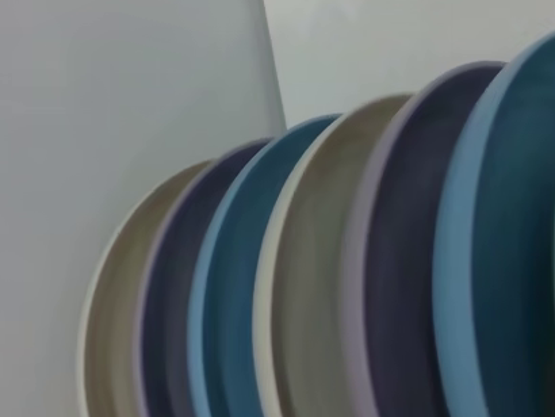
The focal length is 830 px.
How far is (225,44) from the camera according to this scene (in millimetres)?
566

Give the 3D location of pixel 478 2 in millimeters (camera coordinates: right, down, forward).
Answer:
(103, -106, 427)

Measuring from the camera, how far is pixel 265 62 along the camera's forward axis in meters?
0.58

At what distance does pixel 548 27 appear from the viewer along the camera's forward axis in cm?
39.8

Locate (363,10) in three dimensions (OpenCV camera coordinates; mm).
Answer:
(51, -119, 497)

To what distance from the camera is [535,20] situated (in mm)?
403

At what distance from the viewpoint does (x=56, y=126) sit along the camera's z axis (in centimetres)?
46.7

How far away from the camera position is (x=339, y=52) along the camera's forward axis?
518mm

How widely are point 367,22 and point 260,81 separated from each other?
0.335 ft

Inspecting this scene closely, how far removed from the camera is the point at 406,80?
47.9 cm

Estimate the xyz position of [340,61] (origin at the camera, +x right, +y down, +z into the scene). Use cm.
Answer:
(3.9, -9.2, 51.8)

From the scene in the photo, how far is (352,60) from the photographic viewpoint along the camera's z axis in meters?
0.51

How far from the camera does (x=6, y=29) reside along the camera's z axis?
1.495 ft
